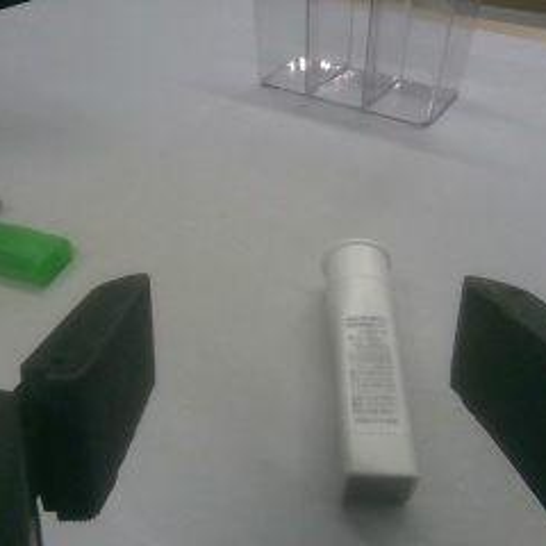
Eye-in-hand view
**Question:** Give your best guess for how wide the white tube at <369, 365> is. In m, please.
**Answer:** roughly 0.021m

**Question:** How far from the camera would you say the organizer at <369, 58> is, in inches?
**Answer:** Close to 11.4in.

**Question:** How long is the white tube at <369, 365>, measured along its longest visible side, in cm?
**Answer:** It's about 9.0cm long.

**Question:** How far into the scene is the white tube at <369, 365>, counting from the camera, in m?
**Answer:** It's 0.152m away.

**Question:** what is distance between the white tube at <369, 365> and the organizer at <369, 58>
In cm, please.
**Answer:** ~21.0cm

